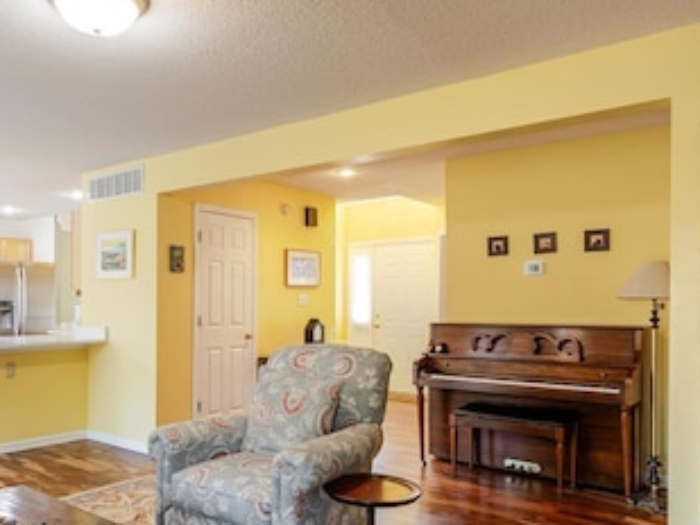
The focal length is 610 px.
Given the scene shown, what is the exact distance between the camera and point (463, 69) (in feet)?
10.7

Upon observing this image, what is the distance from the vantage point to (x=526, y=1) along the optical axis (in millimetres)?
2597

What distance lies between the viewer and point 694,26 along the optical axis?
291cm

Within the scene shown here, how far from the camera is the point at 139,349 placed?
4.72m

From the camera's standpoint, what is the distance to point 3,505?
196cm

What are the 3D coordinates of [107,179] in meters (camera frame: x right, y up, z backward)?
(-2.10, 0.71, -5.03)

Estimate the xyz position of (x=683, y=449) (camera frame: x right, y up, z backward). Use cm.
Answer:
(140, -82, -289)

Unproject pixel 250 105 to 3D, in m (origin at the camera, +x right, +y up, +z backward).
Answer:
(-0.62, 0.92, -3.66)

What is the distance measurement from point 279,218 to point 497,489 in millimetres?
3215

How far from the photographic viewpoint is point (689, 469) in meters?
2.87

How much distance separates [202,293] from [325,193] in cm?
193

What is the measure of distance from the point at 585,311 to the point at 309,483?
2995mm

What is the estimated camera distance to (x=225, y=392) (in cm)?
538

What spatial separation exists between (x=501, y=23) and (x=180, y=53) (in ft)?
4.63

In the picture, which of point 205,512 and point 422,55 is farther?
point 422,55

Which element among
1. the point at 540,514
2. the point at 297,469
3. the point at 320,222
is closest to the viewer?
the point at 297,469

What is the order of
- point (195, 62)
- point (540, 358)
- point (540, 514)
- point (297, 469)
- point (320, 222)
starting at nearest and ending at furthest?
point (297, 469), point (195, 62), point (540, 514), point (540, 358), point (320, 222)

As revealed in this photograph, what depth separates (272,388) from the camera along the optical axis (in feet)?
9.63

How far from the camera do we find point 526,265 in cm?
479

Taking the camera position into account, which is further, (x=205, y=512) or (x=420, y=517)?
(x=420, y=517)

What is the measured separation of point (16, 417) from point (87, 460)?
0.73 meters

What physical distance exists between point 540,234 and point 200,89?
8.81ft

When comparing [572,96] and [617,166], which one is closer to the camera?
[572,96]
